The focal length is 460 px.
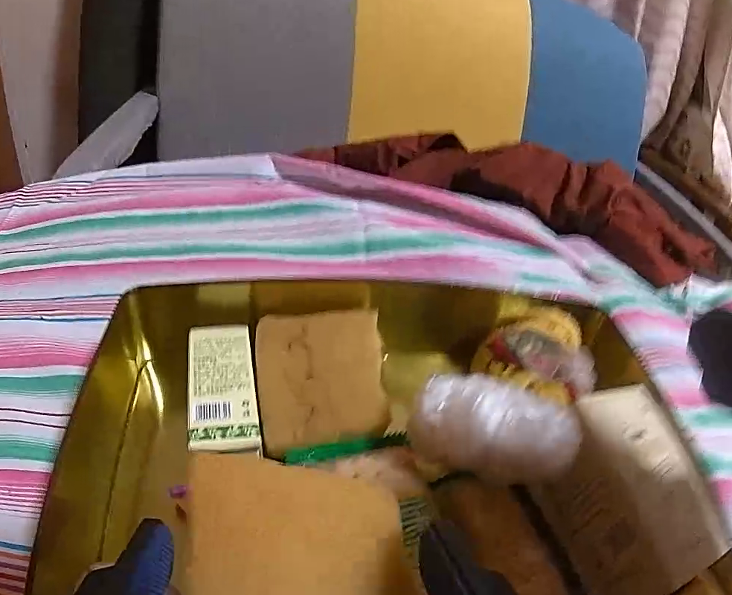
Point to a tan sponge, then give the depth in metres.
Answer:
(320, 375), 0.201 metres

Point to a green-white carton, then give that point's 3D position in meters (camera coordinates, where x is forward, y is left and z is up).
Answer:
[220,382], at (0.189, 0.063, -0.036)

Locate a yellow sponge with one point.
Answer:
(298, 568)

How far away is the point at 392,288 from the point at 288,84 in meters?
0.735

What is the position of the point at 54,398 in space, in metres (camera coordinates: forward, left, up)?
(0.199, 0.166, -0.047)

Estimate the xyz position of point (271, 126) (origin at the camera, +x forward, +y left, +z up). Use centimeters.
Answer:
(85.3, 17.3, 34.6)

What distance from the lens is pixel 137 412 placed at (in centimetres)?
19.9

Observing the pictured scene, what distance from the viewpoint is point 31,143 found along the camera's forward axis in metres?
0.998

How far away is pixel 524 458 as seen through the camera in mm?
164

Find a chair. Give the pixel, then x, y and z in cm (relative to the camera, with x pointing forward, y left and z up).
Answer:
[380, 55], at (82.2, -4.6, 48.7)

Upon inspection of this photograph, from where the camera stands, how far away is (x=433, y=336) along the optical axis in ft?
0.840

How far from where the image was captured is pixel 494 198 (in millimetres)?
463

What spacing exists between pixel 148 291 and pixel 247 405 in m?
0.079

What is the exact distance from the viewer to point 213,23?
0.744m

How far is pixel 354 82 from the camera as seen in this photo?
839 millimetres

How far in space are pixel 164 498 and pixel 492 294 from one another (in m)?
0.196

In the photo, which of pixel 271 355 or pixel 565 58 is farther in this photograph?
pixel 565 58

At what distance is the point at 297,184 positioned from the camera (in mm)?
406

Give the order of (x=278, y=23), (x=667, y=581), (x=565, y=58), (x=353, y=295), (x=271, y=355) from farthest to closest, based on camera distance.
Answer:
1. (x=565, y=58)
2. (x=278, y=23)
3. (x=353, y=295)
4. (x=271, y=355)
5. (x=667, y=581)

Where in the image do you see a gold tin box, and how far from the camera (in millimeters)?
(97, 449), 156 millimeters

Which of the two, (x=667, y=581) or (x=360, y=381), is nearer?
(x=667, y=581)

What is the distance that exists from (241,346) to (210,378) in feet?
0.081
